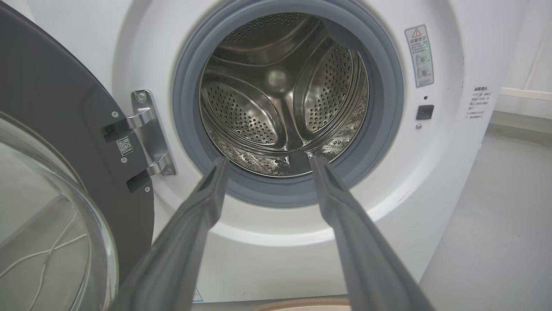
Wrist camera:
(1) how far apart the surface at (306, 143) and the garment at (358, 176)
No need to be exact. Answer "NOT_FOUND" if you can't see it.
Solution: NOT_FOUND
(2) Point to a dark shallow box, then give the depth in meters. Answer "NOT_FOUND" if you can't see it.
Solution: NOT_FOUND
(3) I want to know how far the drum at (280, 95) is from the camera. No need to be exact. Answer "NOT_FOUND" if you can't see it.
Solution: around 0.69 m
